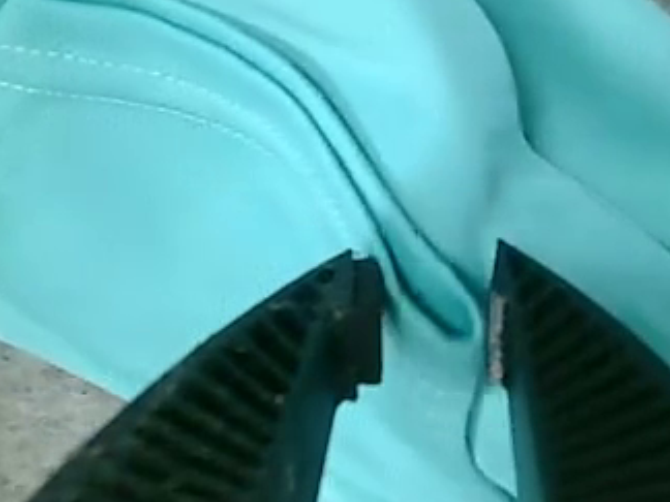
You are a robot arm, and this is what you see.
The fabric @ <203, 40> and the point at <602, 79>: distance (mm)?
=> 65 millimeters
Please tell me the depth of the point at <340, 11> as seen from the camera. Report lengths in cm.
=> 14.1 centimeters
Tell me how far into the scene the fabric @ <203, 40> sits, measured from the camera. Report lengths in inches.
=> 5.9 inches
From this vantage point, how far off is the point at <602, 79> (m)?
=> 0.149 meters
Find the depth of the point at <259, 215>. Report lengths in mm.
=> 163 millimeters
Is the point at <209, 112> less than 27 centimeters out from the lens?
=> Yep
